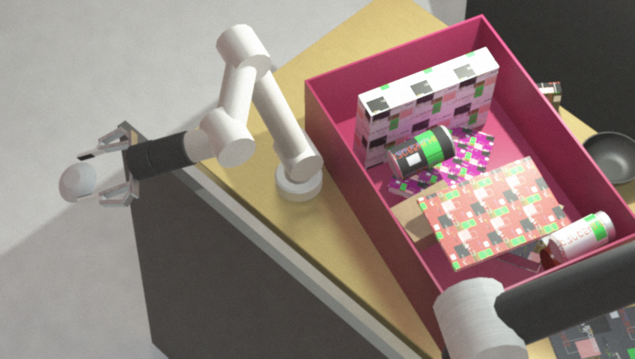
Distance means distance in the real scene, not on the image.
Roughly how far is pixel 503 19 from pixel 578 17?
10.21 inches

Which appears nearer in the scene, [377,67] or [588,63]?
[377,67]

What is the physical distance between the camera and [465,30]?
10.540 ft

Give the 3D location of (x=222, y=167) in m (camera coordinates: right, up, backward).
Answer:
(-0.192, 0.023, -3.184)

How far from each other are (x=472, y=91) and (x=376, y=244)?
361mm

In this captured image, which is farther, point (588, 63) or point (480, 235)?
point (588, 63)

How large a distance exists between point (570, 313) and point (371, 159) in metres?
0.97

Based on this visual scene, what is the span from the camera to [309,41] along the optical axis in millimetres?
4260

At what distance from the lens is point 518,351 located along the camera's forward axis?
88.55 inches

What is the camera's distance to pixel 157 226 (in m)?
3.21

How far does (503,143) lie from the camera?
10.558ft

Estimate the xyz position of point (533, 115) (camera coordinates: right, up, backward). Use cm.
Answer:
(42.8, 12.7, -314.3)

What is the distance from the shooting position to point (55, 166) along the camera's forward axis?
13.129 ft

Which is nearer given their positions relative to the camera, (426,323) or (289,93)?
(426,323)

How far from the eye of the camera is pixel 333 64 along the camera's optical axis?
335.2cm

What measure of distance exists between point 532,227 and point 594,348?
24.8 centimetres

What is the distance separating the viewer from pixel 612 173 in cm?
316.9
